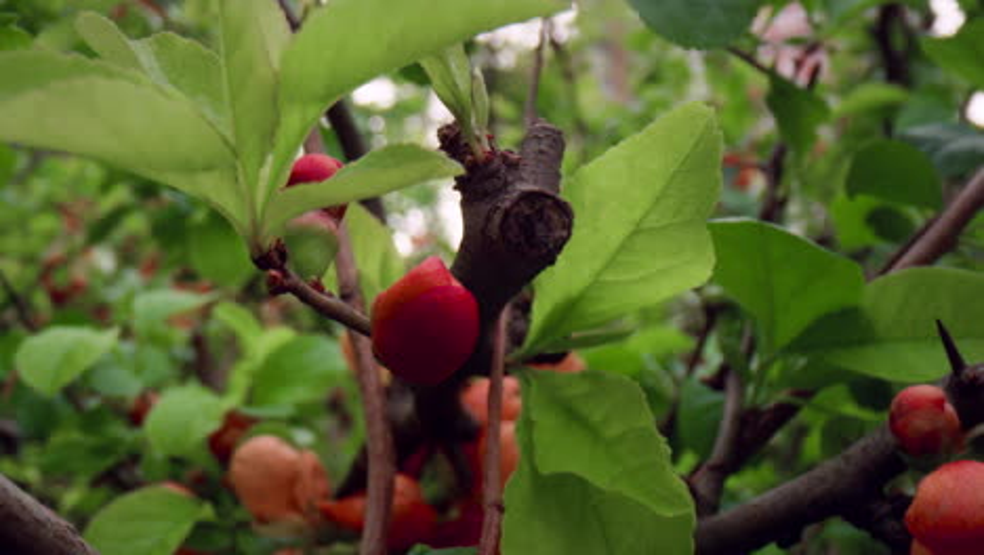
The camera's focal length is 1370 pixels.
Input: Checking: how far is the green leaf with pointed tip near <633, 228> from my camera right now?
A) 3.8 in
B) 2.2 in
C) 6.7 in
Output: C) 6.7 in
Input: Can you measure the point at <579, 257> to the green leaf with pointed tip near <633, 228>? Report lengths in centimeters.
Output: 0.8 cm.
